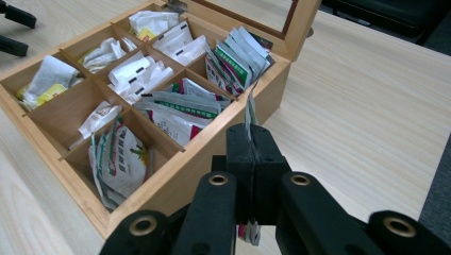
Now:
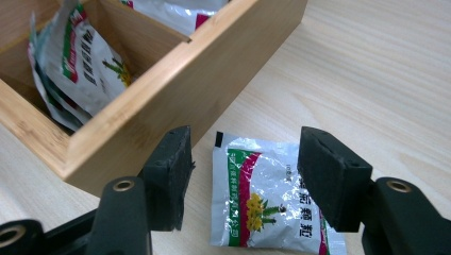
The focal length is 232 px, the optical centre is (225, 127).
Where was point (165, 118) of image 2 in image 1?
[165, 197]
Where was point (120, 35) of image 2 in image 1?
[143, 128]
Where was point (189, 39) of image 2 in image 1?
[184, 149]
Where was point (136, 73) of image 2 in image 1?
[151, 146]
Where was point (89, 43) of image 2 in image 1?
[123, 138]
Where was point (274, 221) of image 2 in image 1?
out of view
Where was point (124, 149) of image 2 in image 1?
hidden
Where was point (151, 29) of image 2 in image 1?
[162, 136]
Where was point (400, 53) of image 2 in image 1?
[352, 139]
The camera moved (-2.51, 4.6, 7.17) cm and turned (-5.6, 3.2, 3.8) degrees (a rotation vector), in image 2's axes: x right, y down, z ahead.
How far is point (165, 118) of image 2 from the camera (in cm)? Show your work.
In image 1: (165, 197)
Lens distortion: small
Without the rotation = (165, 197) rotated by (5.6, -3.2, -3.8) degrees = (157, 178)
Disparity in y = 178 - 118 = 60 px
Pixels from centre = 178 - 127 = 51 px
Depth = (focal length * move down - pixels from centre * move ahead) / disparity = (232 * 4.6 - 51 * 7.17) / 60 = (1067.2 - 365.67) / 60 = 701.53 / 60 = 11.7 cm
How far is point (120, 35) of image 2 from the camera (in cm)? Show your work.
In image 1: (143, 128)
Lens distortion: small
Without the rotation = (143, 128) rotated by (5.6, -3.2, -3.8) degrees = (127, 111)
Disparity in y = 111 - 35 = 76 px
Pixels from centre = 111 - 127 = -16 px
Depth = (focal length * move down - pixels from centre * move ahead) / disparity = (232 * 4.6 - (-16) * 7.17) / 76 = (1067.2 - (-114.72)) / 76 = 1181.92 / 76 = 15.6 cm
